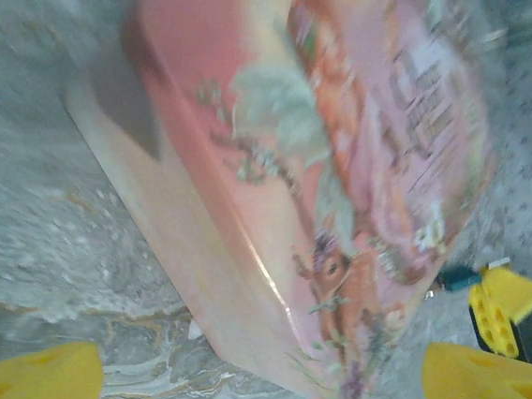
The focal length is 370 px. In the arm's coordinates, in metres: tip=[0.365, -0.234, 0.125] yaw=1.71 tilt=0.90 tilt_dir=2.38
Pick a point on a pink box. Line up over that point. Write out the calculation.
Pink box: pixel (302, 182)
Spot straight below the gripper: (96, 308)
Error right in the picture: about 0.036 m
Error up in the picture: about 0.051 m
Picture right, in the arm's axes = (cos(yaw), sin(yaw)) = (cos(1.71), sin(1.71)) = (-0.139, 0.990)
Picture up, in the arm's axes = (-sin(yaw), cos(yaw)) = (-0.990, -0.139)
Move = error right * picture right + error up * picture up = 0.036 * (-0.139, 0.990) + 0.051 * (-0.990, -0.139) = (-0.055, 0.029) m
New position = tip + move = (0.365, -0.234) + (-0.055, 0.029) = (0.310, -0.205) m
Distance to move = sqrt((-0.055)^2 + 0.029^2) = 0.062 m
Already lined up (within 0.02 m)? 0.062 >= 0.02, so no
